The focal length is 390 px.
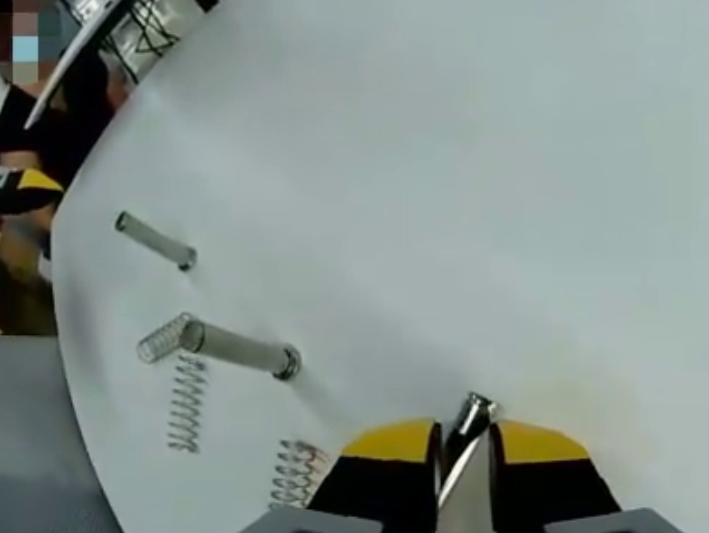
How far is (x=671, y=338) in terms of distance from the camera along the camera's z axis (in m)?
0.098

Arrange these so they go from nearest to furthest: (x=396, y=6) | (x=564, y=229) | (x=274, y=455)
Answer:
(x=564, y=229), (x=274, y=455), (x=396, y=6)

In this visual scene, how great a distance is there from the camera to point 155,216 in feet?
0.918

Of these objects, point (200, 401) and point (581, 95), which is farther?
point (200, 401)

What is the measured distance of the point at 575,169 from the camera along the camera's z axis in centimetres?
13.8

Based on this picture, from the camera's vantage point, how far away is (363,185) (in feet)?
0.613

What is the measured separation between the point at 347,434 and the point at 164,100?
1.401 ft

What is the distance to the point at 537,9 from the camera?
0.187 meters

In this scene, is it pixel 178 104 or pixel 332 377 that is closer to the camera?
pixel 332 377

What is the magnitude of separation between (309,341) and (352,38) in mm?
220

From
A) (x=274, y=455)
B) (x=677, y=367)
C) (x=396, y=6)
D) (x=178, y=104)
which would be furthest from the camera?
(x=178, y=104)

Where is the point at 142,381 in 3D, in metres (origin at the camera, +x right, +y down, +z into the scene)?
(-0.144, 0.074, 0.218)

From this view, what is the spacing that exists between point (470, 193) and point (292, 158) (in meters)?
0.112

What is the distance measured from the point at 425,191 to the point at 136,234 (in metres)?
0.160

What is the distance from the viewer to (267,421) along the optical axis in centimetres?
16.3

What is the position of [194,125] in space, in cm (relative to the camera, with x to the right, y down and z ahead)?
(-15.0, -12.1, 31.0)

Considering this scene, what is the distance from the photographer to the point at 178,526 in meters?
0.167

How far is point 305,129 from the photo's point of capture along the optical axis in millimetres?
227

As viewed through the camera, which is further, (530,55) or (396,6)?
(396,6)

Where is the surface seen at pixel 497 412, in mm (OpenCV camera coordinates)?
(47, 52, 120)

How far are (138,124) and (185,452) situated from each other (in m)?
0.397

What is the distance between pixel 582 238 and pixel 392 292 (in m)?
0.080

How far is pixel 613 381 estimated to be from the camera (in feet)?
0.341
